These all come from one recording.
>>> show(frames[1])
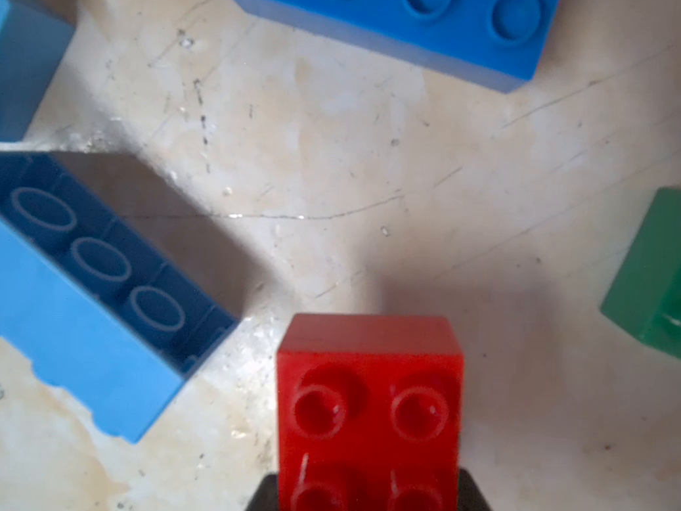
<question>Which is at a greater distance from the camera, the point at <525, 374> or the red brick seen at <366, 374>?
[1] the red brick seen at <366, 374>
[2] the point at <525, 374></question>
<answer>[2]</answer>
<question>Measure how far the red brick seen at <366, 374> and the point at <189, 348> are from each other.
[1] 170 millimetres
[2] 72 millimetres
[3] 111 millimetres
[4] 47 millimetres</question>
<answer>[4]</answer>
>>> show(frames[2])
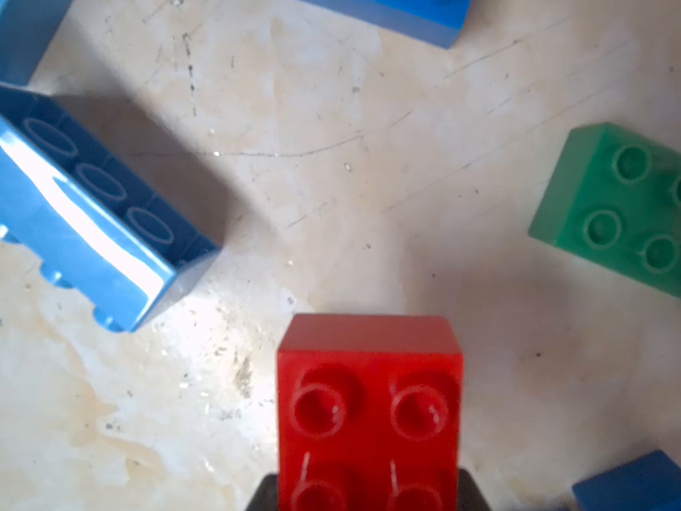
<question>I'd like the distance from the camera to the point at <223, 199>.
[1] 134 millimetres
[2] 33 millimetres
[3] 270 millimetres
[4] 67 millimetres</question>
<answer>[1]</answer>
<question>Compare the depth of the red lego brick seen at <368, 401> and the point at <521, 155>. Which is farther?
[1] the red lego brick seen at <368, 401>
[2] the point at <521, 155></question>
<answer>[2]</answer>
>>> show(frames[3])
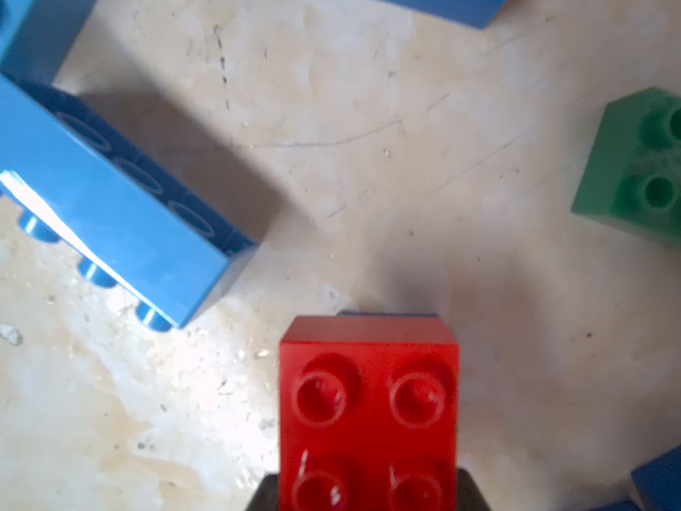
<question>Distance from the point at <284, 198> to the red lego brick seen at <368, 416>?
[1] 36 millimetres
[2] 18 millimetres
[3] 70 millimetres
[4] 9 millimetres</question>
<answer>[3]</answer>
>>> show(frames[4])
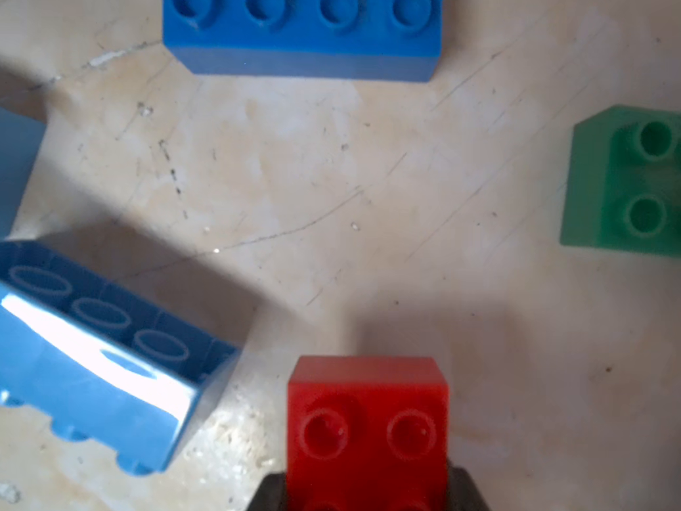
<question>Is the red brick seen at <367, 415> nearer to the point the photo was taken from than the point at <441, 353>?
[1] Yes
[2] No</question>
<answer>[1]</answer>
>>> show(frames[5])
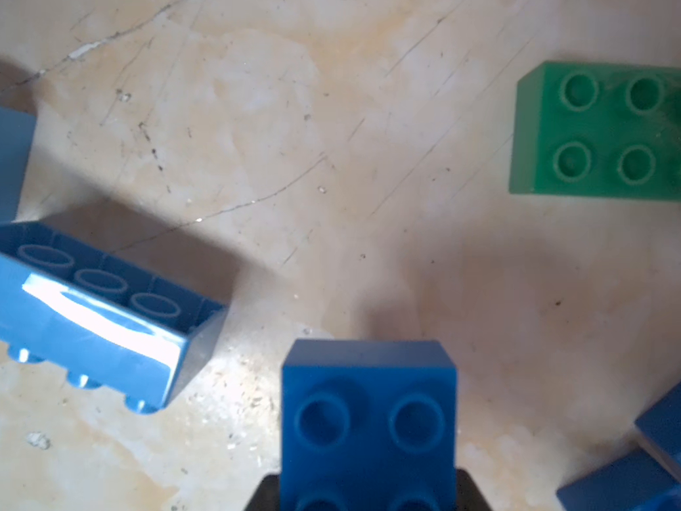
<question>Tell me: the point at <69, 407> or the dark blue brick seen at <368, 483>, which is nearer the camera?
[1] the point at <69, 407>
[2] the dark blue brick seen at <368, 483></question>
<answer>[2]</answer>
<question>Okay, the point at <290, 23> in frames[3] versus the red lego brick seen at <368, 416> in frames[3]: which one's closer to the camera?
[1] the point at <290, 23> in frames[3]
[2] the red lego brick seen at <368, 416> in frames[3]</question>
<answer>[2]</answer>
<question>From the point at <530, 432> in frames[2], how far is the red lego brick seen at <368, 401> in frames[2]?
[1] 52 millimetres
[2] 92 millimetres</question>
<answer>[2]</answer>
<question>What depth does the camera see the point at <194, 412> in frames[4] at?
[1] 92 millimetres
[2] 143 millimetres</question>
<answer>[1]</answer>
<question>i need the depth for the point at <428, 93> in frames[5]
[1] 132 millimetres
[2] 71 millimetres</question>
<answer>[1]</answer>
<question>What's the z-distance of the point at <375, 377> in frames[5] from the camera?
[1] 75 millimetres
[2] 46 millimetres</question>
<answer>[1]</answer>
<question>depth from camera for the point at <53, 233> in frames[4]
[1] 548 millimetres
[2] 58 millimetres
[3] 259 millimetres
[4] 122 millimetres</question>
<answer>[4]</answer>
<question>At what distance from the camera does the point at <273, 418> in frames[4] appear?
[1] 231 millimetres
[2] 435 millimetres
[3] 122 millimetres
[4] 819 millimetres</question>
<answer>[3]</answer>
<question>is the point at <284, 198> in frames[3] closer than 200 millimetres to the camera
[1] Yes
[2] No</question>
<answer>[1]</answer>
